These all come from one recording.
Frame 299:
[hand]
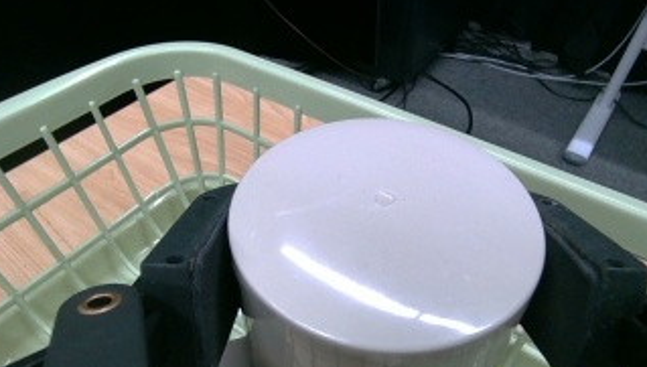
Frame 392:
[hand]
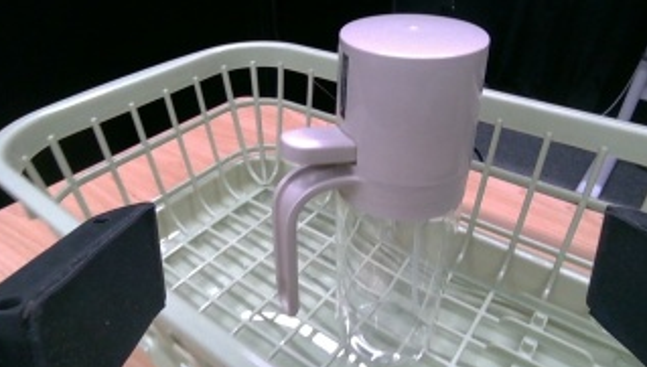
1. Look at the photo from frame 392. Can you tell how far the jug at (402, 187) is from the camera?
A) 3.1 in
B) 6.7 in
B
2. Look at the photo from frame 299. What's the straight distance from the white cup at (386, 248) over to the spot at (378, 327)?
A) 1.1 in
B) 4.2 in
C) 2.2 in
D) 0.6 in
D
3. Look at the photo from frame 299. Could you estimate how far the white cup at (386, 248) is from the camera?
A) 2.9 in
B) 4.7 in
A
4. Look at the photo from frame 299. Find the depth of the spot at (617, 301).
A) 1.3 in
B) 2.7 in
B
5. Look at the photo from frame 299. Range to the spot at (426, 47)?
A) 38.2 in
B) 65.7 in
B
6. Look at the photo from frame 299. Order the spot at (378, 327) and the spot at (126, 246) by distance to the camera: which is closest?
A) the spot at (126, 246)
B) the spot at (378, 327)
B
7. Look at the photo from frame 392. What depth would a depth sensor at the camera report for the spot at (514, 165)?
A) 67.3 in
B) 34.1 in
A
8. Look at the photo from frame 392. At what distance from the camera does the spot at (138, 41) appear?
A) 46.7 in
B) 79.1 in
A
